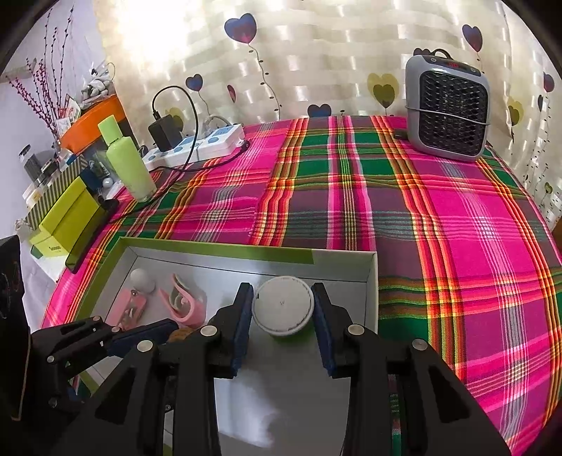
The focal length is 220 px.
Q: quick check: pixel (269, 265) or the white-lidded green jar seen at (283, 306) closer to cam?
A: The white-lidded green jar seen at (283, 306)
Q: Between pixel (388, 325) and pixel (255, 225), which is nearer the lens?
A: Pixel (388, 325)
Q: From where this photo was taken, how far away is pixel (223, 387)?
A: 11.0 cm
